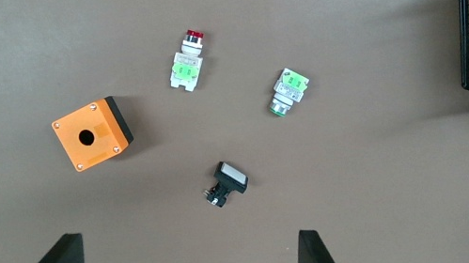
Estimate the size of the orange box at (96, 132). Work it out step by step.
Real size ≈ 8.9 cm
Edge pixels: (64, 148), (123, 119)
Size in pixels = sqrt((123 - 64)^2 + (148 - 119)^2) = 66 px
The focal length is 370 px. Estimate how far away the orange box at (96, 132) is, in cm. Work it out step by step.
Depth = focal length * real size / size in pixels = 370 * 8.9 / 66 = 49.9 cm
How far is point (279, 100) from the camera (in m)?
0.51
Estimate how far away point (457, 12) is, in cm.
50.4
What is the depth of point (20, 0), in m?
0.52
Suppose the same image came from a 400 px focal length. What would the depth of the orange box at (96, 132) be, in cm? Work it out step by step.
Depth = focal length * real size / size in pixels = 400 * 8.9 / 66 = 53.9 cm
